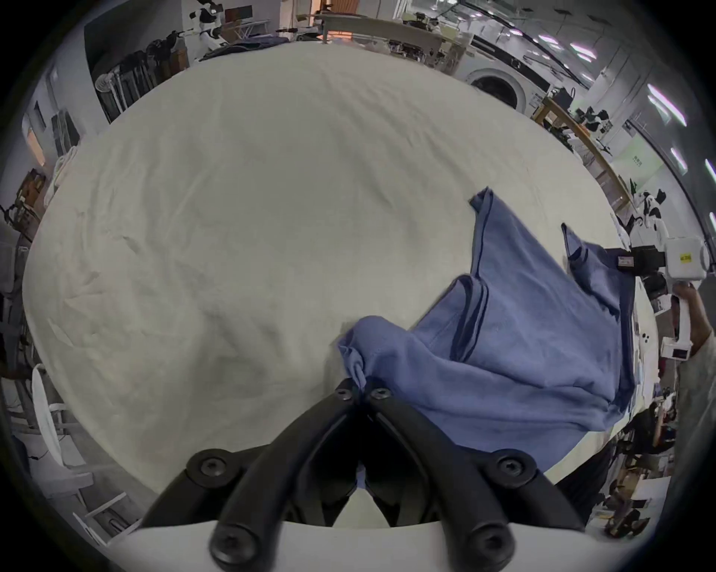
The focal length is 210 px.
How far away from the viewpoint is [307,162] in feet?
0.544

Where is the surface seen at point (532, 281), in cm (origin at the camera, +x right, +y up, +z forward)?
(17.0, 0.5, 16.2)

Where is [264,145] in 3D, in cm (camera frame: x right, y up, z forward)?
(-9.2, 13.8, 16.6)

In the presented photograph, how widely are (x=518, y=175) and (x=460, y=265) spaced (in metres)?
0.253

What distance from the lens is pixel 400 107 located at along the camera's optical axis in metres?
0.242

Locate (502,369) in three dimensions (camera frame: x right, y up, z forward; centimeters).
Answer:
(12.3, -7.1, 14.5)

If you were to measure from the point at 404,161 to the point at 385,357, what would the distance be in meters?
0.187

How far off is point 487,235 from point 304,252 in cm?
17.1

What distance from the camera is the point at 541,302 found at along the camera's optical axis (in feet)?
0.522

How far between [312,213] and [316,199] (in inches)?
0.57

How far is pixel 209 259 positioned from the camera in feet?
0.415

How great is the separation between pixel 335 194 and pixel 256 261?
0.081 meters

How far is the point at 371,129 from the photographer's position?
0.658ft

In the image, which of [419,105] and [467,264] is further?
[419,105]

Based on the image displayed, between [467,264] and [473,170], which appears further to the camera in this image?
[473,170]

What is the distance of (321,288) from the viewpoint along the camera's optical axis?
0.135 m

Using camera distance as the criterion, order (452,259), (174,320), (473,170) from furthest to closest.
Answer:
(473,170), (452,259), (174,320)

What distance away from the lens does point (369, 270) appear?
14.5 cm

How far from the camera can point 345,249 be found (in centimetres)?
14.7

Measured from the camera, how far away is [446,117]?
10.39 inches

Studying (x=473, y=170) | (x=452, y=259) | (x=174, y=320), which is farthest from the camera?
(x=473, y=170)

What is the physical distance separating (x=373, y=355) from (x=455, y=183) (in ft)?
0.638
